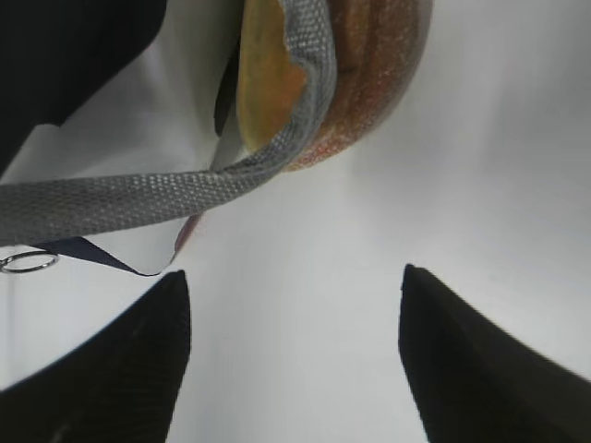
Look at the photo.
If the bread at pixel (380, 34) were mistakenly moved to exactly where the grey webbing handle at pixel (46, 211) is, would it shift to the right or left?
left
Ranking the objects by how close they appear to the image's bottom edge, closest first, does the bread at pixel (380, 34) rank above the grey webbing handle at pixel (46, 211)?
no
In pixel coordinates, is x of the grey webbing handle at pixel (46, 211) minus x of the bread at pixel (380, 34) negative or positive?
negative
